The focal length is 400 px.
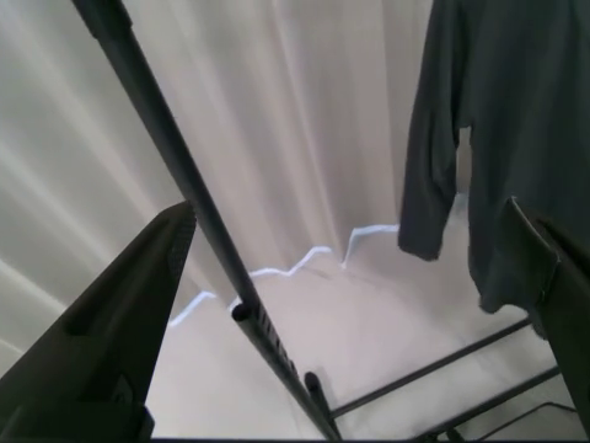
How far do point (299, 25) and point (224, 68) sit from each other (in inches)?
7.43

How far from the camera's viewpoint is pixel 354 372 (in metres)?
1.153

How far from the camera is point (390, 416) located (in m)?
1.052

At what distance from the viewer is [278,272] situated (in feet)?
4.716

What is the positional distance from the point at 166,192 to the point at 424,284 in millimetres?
844

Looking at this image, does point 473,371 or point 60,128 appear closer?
point 60,128

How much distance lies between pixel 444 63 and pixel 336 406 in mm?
938

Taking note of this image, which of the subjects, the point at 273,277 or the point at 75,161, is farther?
the point at 273,277

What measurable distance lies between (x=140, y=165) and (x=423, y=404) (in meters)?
0.957

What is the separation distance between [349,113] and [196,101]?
1.320 ft

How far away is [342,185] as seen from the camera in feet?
4.098

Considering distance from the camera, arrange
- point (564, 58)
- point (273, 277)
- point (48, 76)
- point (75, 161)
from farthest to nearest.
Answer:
point (273, 277)
point (75, 161)
point (48, 76)
point (564, 58)

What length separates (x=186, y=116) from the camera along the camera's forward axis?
951 mm

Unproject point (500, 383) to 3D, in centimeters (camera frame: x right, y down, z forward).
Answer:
(56.0, 44.1, 104.9)

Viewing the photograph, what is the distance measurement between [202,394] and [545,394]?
3.146 ft

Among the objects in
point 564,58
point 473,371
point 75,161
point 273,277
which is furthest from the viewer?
point 273,277

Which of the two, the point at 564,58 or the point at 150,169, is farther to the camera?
the point at 150,169

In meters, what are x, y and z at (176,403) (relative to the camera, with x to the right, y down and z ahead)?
(-0.356, 0.546, 1.206)

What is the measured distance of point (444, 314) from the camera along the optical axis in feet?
3.968

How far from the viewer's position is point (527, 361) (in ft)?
3.509

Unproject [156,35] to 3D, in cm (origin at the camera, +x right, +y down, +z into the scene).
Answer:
(-27.5, -37.1, 80.4)

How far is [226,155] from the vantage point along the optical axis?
1.055 meters

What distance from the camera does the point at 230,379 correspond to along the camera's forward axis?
1.221 m
